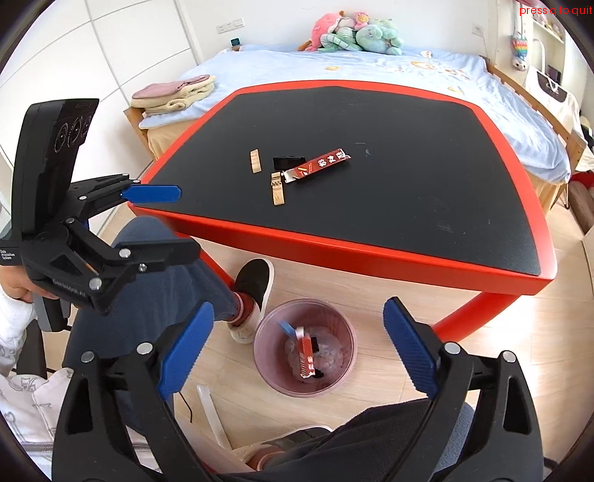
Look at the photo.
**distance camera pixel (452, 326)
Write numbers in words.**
Forty centimetres.

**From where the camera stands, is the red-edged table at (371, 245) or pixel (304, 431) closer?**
The red-edged table at (371, 245).

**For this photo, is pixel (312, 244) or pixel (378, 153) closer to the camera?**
Pixel (312, 244).

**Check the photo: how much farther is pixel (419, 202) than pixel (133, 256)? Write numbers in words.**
Fourteen centimetres.

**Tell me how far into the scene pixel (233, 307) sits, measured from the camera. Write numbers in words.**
Fifty centimetres.

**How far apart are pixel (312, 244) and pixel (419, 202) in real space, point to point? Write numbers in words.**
Fourteen centimetres.

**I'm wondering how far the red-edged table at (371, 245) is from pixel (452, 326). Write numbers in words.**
Thirty-eight centimetres.

